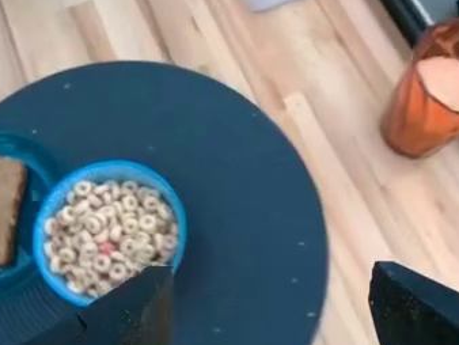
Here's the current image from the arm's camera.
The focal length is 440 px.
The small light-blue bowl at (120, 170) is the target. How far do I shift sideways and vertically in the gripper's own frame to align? left by 10.8 cm, down by 5.2 cm
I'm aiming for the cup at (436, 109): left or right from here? right
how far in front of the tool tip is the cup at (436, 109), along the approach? 25.1 cm
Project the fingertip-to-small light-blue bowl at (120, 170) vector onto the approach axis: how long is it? 25.9 cm
